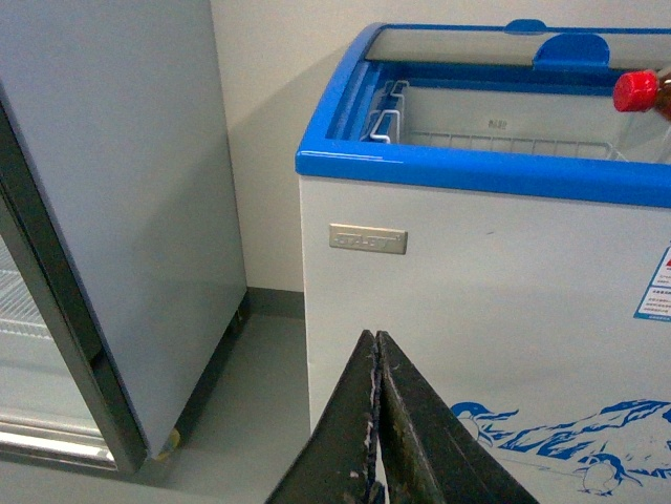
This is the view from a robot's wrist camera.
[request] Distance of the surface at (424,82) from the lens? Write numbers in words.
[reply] seven hundred seventy-two millimetres
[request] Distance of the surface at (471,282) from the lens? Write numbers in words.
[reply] three hundred eighty-four millimetres
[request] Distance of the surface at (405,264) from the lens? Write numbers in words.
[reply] three hundred eighty-eight millimetres
